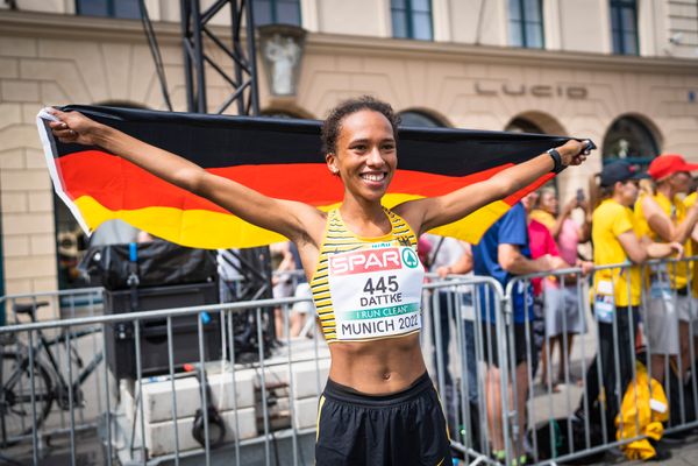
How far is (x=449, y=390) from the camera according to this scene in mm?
5250

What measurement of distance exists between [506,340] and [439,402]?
6.45ft

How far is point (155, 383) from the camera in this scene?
14.5 ft

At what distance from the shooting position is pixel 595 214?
478 cm

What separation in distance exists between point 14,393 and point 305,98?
29.7 ft

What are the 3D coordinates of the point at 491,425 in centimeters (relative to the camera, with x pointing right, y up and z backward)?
(100, -136, -437)

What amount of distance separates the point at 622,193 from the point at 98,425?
484 centimetres

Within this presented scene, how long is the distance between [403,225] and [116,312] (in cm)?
333

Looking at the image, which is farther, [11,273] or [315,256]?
[11,273]

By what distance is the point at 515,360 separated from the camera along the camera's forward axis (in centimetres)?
439

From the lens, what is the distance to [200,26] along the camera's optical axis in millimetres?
6250

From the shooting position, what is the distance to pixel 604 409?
453cm

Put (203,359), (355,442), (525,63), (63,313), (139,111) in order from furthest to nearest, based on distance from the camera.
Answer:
(525,63), (63,313), (203,359), (139,111), (355,442)

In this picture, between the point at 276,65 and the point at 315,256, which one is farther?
the point at 276,65

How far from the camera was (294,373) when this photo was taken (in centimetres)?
471

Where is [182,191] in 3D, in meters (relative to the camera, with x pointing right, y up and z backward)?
(-0.88, 0.22, -3.28)

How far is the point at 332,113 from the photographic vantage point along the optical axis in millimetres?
2348

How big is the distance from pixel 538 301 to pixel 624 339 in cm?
91

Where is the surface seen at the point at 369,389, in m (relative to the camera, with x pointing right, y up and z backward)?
(0.07, -0.56, -2.20)

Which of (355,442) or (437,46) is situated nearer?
(355,442)

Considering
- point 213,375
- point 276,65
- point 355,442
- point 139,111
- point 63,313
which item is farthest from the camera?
point 276,65

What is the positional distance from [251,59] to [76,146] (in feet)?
12.7

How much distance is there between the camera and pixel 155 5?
39.6 ft
